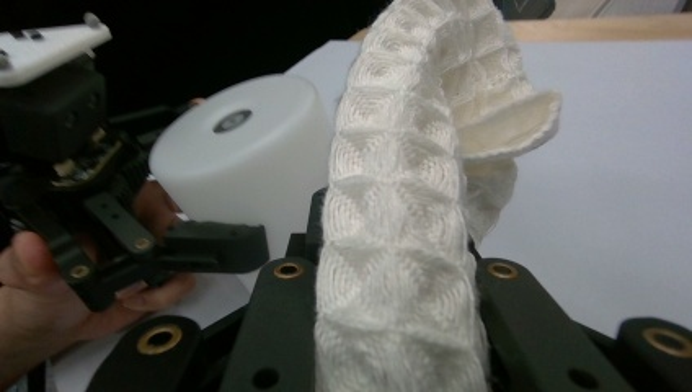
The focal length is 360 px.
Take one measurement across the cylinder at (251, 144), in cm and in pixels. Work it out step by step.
True size ≈ 8.1 cm
Edges: (213, 220), (286, 76)
Apparent size = √((286 - 213)² + (220 - 76)²) = 161 px
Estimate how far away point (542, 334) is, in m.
0.060
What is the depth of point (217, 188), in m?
0.146
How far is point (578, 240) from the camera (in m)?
0.197
